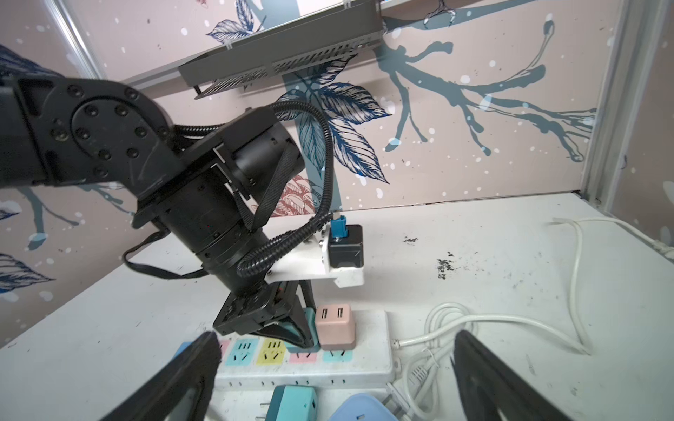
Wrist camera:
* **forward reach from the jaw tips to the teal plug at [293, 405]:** 6.8 centimeters
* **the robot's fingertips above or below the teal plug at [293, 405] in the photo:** Above
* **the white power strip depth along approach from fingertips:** 11.0 centimeters
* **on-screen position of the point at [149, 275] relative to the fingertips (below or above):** Above
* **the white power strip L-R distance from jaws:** 9.0 centimeters to the left
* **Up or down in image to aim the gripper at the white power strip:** Down
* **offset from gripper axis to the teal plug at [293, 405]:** 4.1 centimeters to the left, then 18.9 centimeters down
